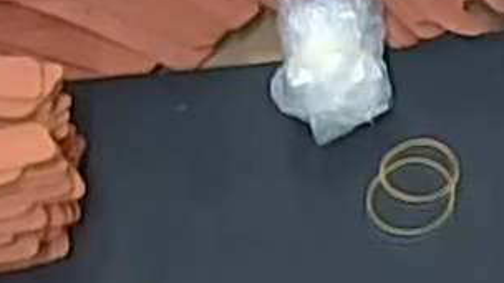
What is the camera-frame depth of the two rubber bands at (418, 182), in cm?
70.1
